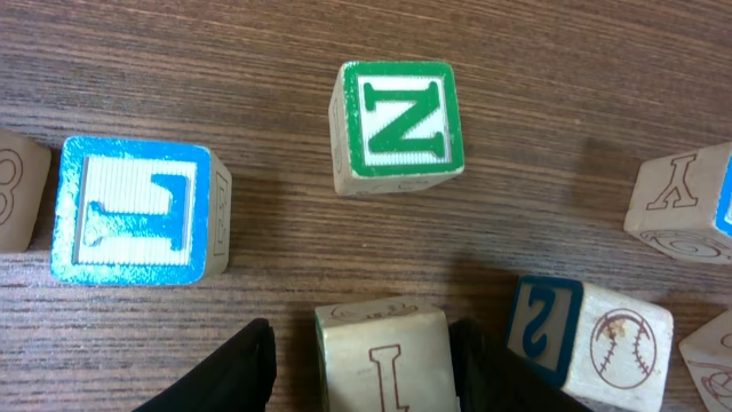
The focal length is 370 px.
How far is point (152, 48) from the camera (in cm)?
11.5
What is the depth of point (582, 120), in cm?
14.3
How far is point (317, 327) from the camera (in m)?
0.105
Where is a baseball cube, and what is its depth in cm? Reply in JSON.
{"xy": [590, 335], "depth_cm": 9.8}
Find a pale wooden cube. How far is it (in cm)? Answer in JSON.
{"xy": [24, 156], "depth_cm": 9.6}
